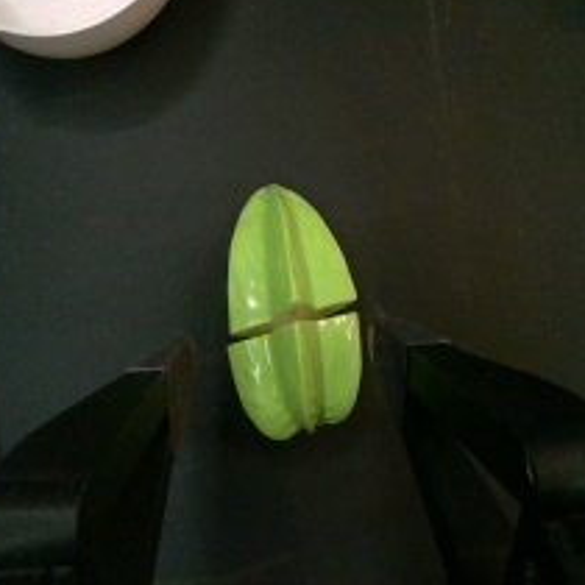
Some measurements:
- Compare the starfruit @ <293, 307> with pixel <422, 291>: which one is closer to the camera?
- the starfruit @ <293, 307>
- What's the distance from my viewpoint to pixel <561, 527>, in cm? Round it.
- 7 cm
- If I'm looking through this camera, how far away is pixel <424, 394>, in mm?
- 112 mm
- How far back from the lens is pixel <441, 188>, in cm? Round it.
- 21 cm
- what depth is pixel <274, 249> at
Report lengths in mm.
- 170 mm
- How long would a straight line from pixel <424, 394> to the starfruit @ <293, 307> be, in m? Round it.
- 0.06 m
